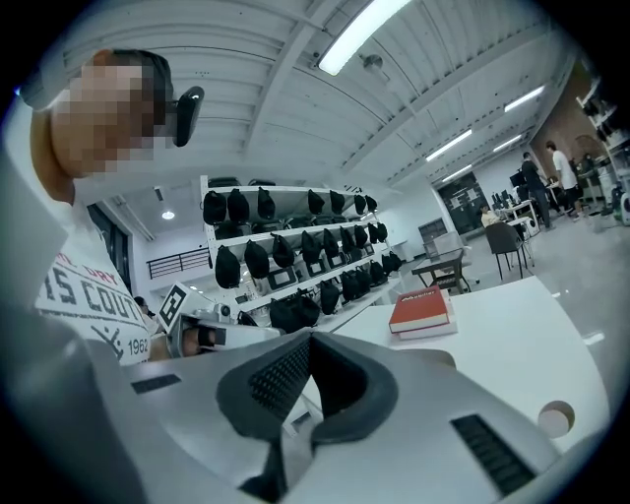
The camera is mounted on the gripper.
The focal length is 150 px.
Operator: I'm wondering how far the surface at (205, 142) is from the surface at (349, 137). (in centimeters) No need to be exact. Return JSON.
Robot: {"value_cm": 214}
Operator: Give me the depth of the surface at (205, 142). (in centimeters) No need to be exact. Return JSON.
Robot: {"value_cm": 127}
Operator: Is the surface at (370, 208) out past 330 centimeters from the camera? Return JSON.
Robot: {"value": false}
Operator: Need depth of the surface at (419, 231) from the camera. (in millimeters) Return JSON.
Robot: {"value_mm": 4277}
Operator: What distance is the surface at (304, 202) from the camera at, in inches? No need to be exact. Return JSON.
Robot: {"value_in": 60}
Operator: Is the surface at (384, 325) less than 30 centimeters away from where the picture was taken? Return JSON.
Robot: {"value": false}
